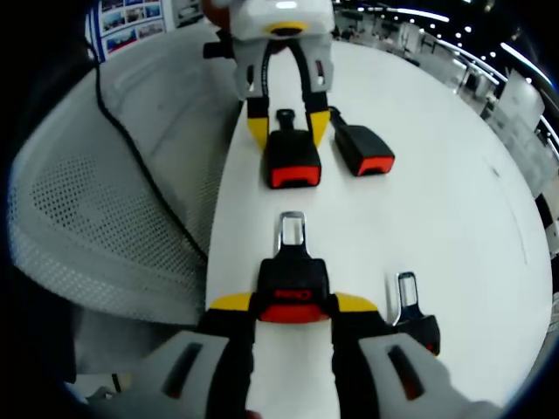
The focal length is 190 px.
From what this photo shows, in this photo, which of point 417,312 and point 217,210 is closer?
point 417,312

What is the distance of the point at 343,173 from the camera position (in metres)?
0.193

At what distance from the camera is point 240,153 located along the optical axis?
21.0 centimetres

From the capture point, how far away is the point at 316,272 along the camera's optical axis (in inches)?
4.76

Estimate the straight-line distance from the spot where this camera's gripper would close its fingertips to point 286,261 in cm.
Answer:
2.8

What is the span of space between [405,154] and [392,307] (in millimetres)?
207

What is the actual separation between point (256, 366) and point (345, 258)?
0.378ft

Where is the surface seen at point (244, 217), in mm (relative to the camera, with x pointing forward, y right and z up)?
(167, -37, -4)

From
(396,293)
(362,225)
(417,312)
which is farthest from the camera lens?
(362,225)

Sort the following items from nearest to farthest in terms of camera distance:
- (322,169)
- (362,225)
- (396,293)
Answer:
(396,293)
(362,225)
(322,169)

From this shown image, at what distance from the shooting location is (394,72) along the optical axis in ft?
1.617

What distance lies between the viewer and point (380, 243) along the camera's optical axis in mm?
152

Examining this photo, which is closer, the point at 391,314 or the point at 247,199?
the point at 391,314

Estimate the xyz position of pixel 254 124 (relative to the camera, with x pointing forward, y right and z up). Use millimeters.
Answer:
(170, -31, 90)

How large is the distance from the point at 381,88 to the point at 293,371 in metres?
0.568

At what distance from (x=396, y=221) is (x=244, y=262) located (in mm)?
150

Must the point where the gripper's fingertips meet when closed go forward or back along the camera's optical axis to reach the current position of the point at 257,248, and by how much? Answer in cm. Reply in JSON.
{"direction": "forward", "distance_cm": 2.7}

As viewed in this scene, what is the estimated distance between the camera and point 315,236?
157mm

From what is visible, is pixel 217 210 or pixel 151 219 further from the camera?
pixel 217 210

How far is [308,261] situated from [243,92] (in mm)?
161

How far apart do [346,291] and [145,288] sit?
0.152m

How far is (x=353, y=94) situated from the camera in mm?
308

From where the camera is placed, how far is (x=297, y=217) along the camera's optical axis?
15.9 centimetres

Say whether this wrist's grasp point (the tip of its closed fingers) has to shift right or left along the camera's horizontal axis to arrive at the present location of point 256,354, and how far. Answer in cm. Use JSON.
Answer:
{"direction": "left", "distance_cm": 2.6}

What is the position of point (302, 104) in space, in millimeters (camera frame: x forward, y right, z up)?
(273, 30, 185)

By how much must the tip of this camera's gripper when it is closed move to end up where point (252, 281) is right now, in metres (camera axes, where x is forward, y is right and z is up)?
(0.013, -0.030, 0.008)

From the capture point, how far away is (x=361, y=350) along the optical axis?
49 millimetres
